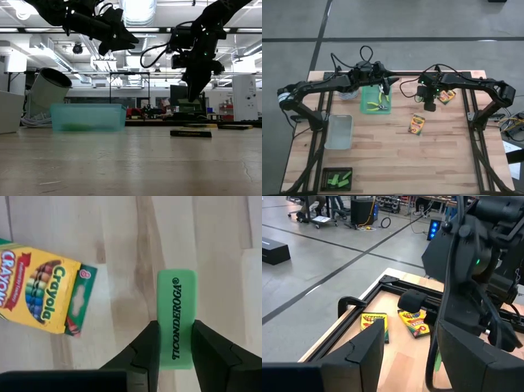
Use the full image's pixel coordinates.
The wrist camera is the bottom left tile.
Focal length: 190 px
Tell me how long the green Ticonderoga eraser seen at (175,314) is, end to end. Use millimeters. Answer in JSON. -> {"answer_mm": 54}
Report the depth value at the green Ticonderoga eraser seen at (175,314). Use millimeters. Answer in JSON. -> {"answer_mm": 99}
What does the green Ticonderoga eraser seen at (175,314) measure across (millimeters)? Answer in JSON. -> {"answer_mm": 19}
